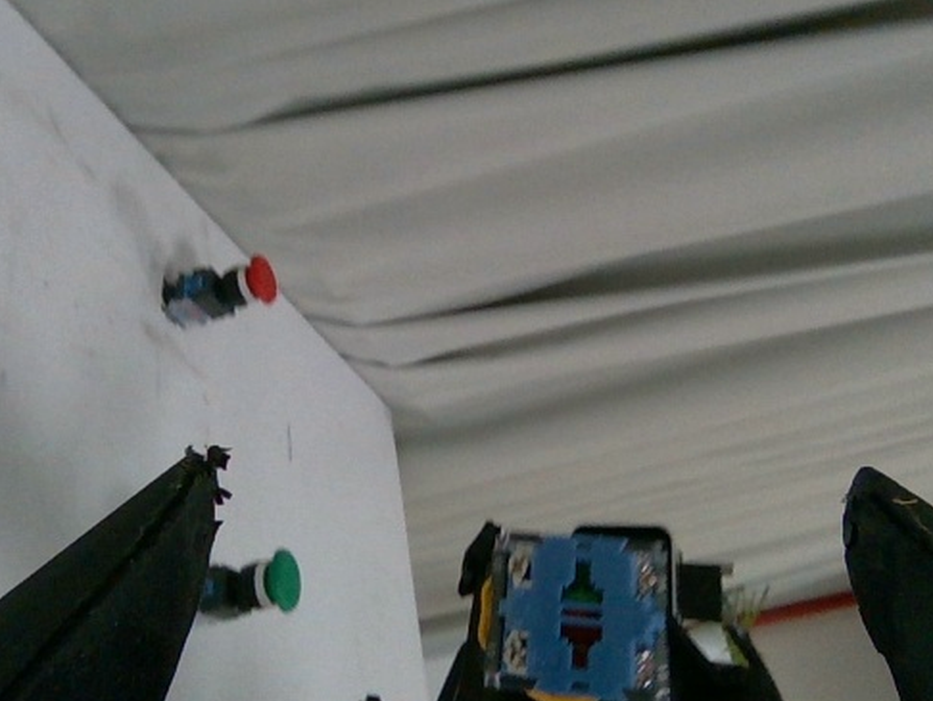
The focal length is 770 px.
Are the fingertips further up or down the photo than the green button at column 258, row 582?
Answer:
up
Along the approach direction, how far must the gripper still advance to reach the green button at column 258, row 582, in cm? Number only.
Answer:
23.6
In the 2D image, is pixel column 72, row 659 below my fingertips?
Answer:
yes
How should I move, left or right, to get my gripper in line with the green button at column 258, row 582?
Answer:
left
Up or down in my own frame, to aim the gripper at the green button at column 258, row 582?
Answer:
down
